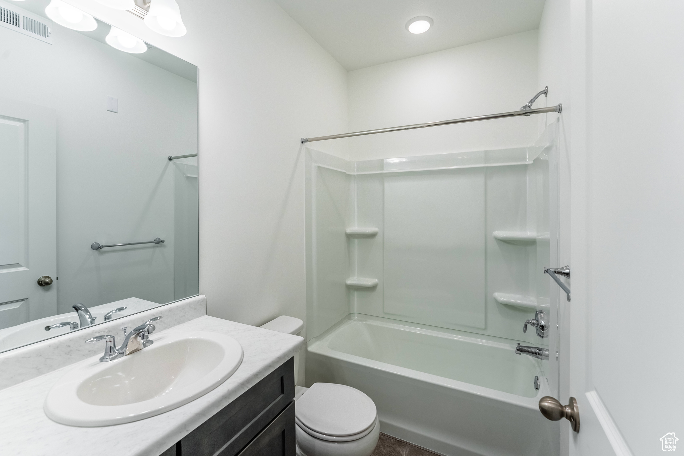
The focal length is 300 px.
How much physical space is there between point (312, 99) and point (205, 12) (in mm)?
950

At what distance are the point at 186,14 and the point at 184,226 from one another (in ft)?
3.07

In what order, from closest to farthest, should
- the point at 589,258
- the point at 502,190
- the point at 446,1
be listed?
the point at 589,258
the point at 446,1
the point at 502,190

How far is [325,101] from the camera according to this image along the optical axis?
2424mm

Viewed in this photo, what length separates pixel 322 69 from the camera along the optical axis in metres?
2.38

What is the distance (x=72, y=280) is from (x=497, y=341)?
2.46 m

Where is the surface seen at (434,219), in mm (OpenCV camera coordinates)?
(735, -69, 2381)

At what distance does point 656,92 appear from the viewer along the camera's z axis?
1.10ft

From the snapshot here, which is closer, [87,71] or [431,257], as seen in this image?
[87,71]

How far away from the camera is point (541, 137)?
1.83 metres

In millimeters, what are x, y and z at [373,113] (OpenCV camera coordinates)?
(285, -1038, 2693)

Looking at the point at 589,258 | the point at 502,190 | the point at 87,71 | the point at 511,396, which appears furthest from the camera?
the point at 502,190

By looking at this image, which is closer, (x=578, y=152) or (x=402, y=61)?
(x=578, y=152)

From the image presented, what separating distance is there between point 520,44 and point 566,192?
1.56 m

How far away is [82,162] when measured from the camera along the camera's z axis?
1.02 m

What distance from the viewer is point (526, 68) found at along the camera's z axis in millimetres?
2158

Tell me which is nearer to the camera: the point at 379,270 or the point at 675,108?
the point at 675,108

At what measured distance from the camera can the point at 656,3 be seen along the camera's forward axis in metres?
0.34

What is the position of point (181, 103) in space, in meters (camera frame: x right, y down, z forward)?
(-0.71, -0.55, 1.31)

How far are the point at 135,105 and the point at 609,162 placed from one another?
1.46 m

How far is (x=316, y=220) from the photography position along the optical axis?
2238mm

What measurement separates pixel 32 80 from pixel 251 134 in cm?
88

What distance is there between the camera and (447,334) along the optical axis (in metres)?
2.32
